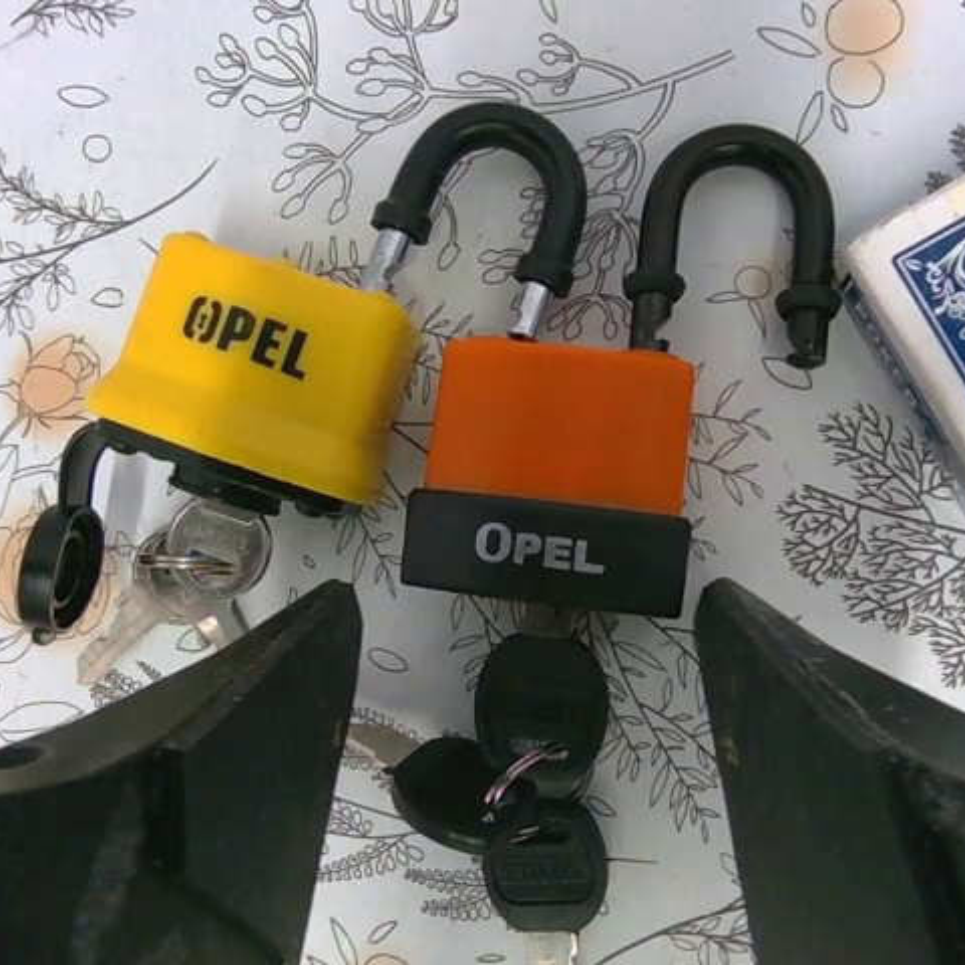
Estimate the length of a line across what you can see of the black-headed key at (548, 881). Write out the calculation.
True span ≈ 2.1 cm
Endpoints: (485, 881), (606, 881)
Span in the image = 606 - 485 = 121 px
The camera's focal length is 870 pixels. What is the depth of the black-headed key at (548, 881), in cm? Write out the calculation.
Distance from the camera = focal length * true span / span in the image = 870 * 2.1 / 121 = 15.1 cm
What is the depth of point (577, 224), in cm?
15.1
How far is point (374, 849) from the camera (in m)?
0.164
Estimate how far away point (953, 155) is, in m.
0.145
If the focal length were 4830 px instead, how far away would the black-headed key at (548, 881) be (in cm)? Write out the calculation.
Distance from the camera = focal length * true span / span in the image = 4830 * 2.1 / 121 = 83.8 cm
